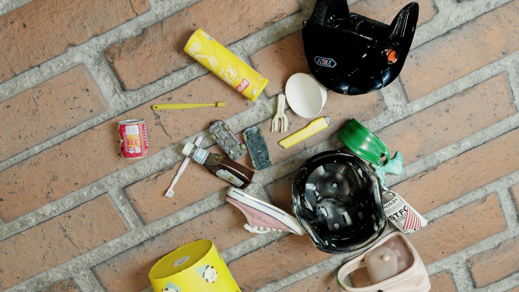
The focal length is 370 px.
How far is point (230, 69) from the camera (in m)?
0.886
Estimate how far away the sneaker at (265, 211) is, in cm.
100.5
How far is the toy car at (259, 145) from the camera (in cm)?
99.5
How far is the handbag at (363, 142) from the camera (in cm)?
96.5
